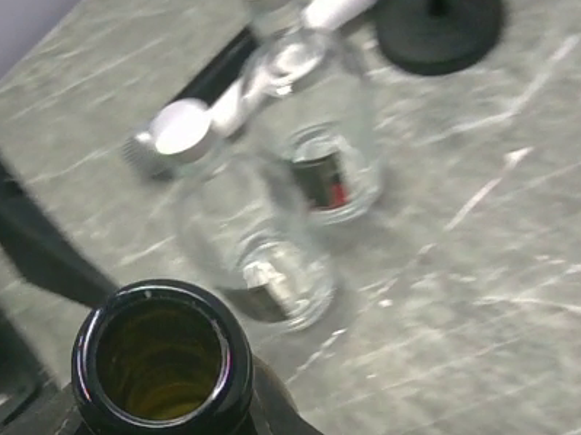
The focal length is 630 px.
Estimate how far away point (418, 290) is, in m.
0.506
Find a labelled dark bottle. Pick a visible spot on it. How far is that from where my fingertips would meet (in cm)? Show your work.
Where the fingertips would meet: at (176, 372), depth ≈ 14.9 cm
Labelled dark bottle: at (160, 346), depth ≈ 11.1 cm
Ahead = object depth - fingertip depth = 11.1 - 14.9 = -3.8 cm
Right of the fingertips ≈ -0.1 cm
Down from the fingertips ≈ -0.9 cm
Straight-line distance = √(ahead² + right² + down²) = √((-3.8)² + (-0.1)² + (-0.9)²) = 3.9 cm
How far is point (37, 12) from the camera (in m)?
0.766
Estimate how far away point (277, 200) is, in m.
0.405
